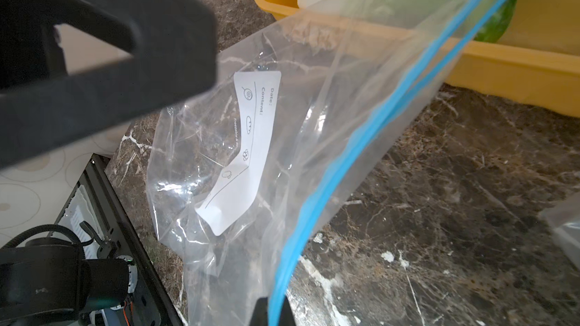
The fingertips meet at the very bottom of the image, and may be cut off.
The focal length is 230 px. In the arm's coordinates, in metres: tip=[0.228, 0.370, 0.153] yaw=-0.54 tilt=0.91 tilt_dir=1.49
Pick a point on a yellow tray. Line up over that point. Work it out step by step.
Yellow tray: pixel (544, 65)
Going straight down, the gripper lands at: (349, 282)
Offset right in the image ≈ 0.129 m
Offset up in the image ≈ 0.111 m
Image right, in the arm's axes = (cos(yaw), sin(yaw)) = (cos(-0.54), sin(-0.54)) = (0.858, -0.514)
Image up, in the arm's axes = (-sin(yaw), cos(yaw)) = (0.514, 0.858)
Move = offset right × image right + offset up × image up = 0.129 × (0.858, -0.514) + 0.111 × (0.514, 0.858) = (0.168, 0.029) m
New position = tip + move = (0.228, 0.370) + (0.168, 0.029) = (0.396, 0.399) m
Distance to move = √(0.168² + 0.029²) = 0.170 m
Already lined up (within 0.02 m)? 0.170 ≥ 0.02, so no
